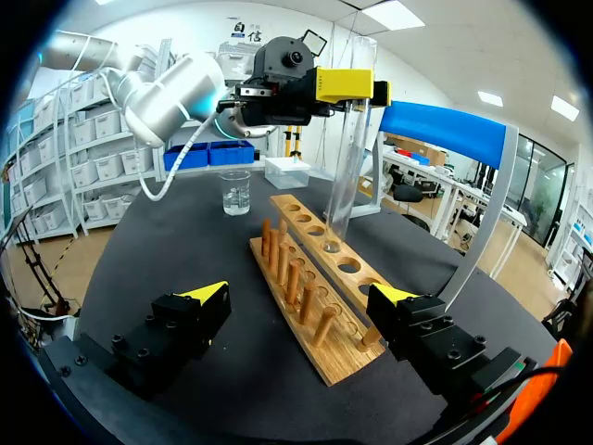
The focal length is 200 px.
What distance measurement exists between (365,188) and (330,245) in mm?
2163

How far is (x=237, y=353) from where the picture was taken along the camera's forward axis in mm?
154

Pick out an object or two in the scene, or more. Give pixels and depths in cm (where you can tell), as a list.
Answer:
- test tube (345, 149): 14.8 cm
- rack (320, 307)

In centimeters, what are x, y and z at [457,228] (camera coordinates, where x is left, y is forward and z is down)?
(-232.5, 221.0, 17.8)

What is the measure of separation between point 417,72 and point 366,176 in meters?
2.746

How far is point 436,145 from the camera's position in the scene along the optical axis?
22.5 centimetres

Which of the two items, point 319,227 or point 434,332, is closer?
point 434,332

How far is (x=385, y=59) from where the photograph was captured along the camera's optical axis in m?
2.326

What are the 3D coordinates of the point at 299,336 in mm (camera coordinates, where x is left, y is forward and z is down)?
(1, 171, 121)

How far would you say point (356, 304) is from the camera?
0.134 meters

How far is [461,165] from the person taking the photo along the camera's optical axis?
13.207ft

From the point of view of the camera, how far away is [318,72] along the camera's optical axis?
0.369 ft

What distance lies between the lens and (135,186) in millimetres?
1512

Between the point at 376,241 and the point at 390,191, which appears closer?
the point at 376,241

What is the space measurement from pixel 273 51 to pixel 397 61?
12.908ft

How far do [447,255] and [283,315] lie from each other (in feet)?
1.163

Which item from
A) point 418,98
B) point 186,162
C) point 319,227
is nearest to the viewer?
point 319,227

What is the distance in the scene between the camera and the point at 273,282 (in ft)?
0.762
